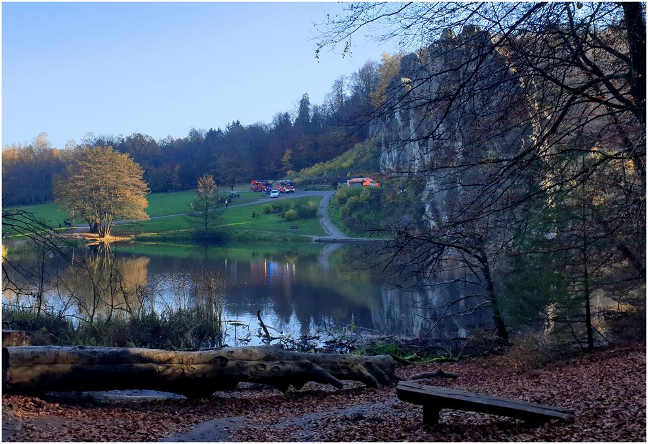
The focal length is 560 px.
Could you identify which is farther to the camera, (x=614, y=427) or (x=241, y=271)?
(x=241, y=271)

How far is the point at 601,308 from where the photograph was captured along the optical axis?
33.7ft

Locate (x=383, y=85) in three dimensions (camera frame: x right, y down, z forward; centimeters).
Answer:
(103, -234, 970)

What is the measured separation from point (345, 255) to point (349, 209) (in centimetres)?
1536

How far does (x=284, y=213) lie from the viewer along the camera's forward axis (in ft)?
169

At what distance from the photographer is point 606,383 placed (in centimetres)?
595

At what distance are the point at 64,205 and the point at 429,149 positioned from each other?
33781mm

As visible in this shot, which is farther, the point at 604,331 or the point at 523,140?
the point at 604,331

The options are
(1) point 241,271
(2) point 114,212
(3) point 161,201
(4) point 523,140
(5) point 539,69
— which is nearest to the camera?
(5) point 539,69

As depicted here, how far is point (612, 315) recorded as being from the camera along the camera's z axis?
1005cm

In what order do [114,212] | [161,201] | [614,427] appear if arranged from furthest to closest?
[161,201], [114,212], [614,427]

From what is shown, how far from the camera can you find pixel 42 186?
46938 millimetres

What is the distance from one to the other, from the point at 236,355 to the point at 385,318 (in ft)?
34.1

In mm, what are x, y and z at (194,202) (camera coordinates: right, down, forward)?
(-10925, -1635, 47375)

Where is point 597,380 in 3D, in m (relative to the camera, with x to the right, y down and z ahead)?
(3.06, 1.77, 6.30)

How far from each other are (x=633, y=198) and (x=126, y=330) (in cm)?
1041

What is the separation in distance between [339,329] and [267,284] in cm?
778

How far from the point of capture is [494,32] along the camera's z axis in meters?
5.43

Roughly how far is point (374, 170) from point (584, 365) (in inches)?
1877

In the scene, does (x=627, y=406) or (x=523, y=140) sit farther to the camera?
(x=523, y=140)

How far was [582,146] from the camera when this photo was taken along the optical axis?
730 centimetres

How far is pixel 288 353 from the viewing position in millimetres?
7363

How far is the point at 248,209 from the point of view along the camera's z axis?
182ft
